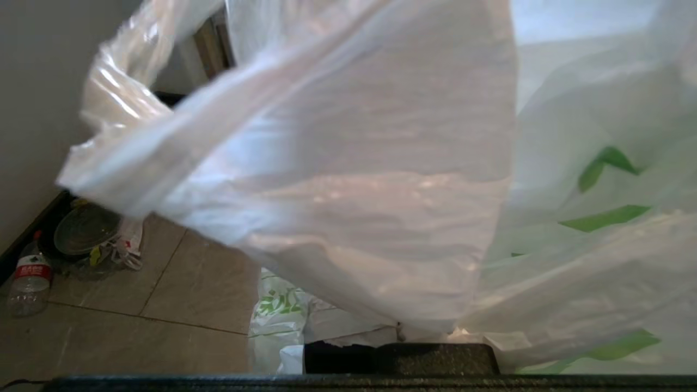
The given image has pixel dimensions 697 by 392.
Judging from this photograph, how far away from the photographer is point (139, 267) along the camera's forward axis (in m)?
0.843

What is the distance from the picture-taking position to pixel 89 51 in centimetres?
98.5

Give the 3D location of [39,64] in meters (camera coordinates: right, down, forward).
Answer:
(-0.766, -0.322, 0.856)

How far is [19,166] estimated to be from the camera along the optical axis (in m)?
0.840

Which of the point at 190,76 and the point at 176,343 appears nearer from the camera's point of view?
the point at 176,343

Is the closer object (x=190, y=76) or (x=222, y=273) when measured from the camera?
(x=222, y=273)

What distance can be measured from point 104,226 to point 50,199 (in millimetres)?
233

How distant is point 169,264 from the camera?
33.41 inches

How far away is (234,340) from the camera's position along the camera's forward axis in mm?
725

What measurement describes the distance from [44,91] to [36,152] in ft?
0.513

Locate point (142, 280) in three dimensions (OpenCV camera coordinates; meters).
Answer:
(-0.492, 0.198, 0.822)

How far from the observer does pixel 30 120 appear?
0.851 m

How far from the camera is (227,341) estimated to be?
72.6 cm

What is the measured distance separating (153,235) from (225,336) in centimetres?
36.2

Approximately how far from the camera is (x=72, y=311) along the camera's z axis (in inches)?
30.30

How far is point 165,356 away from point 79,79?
79.5 centimetres

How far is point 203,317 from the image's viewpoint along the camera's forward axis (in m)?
0.759

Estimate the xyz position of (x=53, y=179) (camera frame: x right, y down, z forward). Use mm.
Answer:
(-790, -43, 923)

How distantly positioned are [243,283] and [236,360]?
170 millimetres

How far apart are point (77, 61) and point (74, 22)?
0.333 feet
